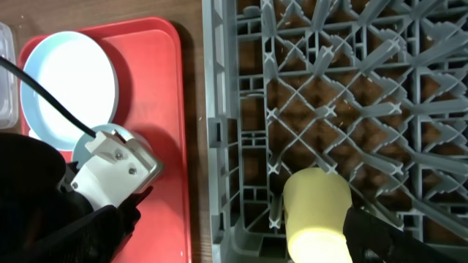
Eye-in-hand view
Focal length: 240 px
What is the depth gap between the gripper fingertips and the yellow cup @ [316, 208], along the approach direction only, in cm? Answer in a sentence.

Moving straight along its axis, the tool tip reaches the level of the yellow cup @ [316, 208] after 9.3 centimeters.

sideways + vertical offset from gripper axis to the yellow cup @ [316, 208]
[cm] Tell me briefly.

Move the gripper 7.6 centimeters right and 8.1 centimeters down.

